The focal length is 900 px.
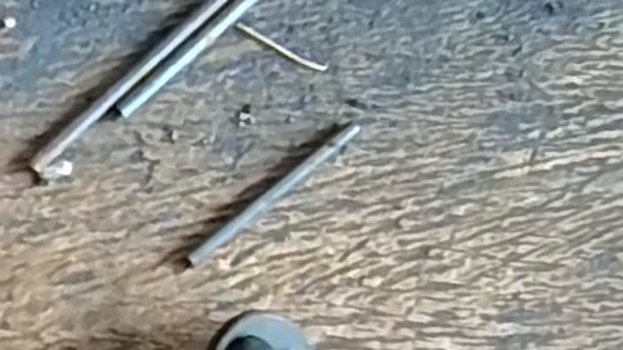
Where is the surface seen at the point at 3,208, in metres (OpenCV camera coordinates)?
(-0.207, 0.022, 0.597)

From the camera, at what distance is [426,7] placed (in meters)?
0.673

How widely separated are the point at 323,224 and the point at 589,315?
0.661 feet

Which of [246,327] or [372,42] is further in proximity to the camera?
[372,42]

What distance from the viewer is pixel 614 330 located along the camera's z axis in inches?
25.69

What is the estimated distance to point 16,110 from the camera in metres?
0.611

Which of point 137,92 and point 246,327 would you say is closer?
point 246,327

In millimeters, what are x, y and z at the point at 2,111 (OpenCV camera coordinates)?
(-211, -43, 609)

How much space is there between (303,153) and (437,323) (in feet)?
0.497

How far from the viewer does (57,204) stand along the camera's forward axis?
0.605 m

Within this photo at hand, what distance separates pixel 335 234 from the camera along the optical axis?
2.078ft

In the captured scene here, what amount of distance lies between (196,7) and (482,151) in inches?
9.06

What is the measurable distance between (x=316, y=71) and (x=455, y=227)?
149 mm

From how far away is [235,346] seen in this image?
537 millimetres

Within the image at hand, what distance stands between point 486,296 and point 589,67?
19.2 centimetres

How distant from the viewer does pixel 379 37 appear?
26.09 inches

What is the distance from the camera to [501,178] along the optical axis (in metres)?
0.659

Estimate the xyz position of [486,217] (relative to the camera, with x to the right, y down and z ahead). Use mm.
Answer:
(125, 31, 651)

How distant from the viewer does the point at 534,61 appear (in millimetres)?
679

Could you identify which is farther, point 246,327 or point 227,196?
point 227,196

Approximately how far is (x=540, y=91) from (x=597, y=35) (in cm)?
6.4
